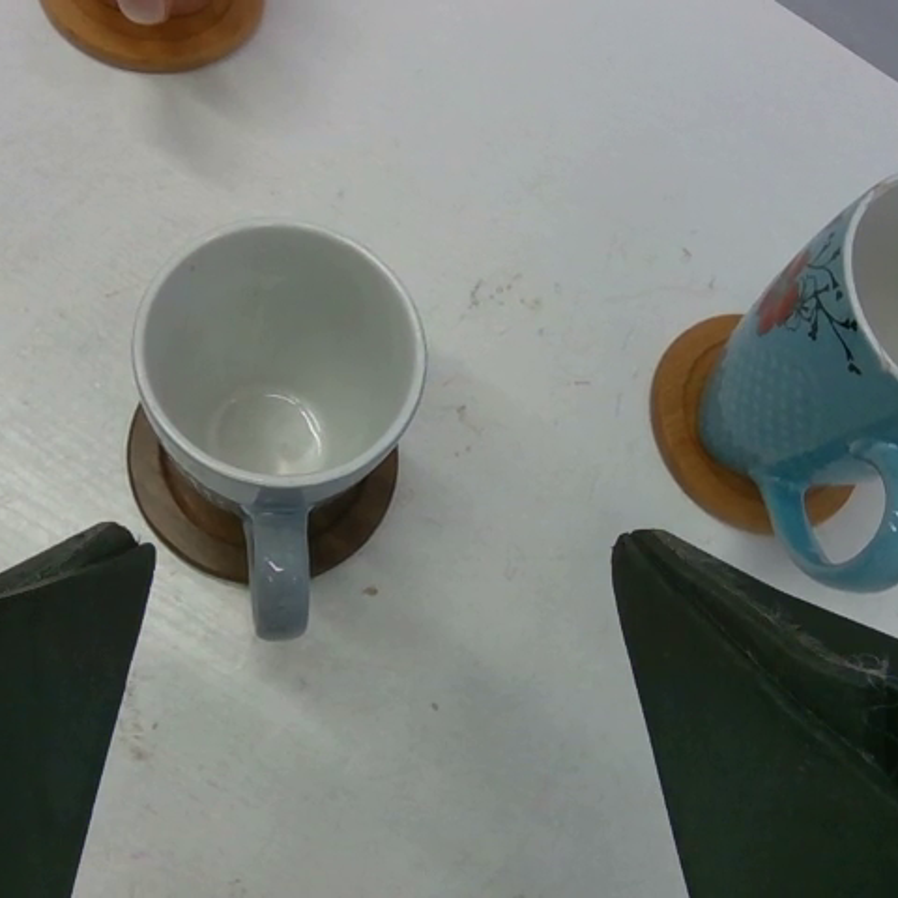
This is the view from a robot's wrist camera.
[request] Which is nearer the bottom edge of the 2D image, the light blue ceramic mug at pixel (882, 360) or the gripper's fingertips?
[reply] The gripper's fingertips are nearer the bottom of the 2D image than the light blue ceramic mug at pixel (882, 360).
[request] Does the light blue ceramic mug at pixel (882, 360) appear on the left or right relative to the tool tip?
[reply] My answer: right.
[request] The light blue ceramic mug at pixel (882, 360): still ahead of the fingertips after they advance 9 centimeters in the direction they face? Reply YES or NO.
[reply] NO.
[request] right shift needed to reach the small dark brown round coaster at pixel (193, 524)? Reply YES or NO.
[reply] NO.
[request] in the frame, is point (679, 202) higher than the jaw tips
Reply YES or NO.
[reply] YES.
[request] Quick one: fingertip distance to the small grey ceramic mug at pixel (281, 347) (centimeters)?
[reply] My estimate: 11.7 centimeters.
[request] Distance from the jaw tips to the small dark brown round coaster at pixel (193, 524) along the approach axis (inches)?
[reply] That'd be 2.6 inches.
